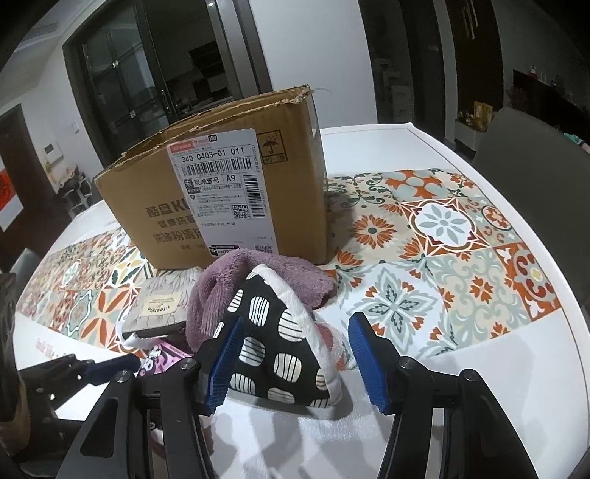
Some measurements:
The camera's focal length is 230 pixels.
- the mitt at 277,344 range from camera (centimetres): 11.3
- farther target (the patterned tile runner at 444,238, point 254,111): patterned tile runner at 444,238
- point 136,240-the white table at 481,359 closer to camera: white table at 481,359
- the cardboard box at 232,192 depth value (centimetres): 17.5
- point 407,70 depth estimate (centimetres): 238.2
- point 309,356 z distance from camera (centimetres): 10.5
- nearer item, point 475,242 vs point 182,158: point 182,158
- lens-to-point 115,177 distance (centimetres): 17.1
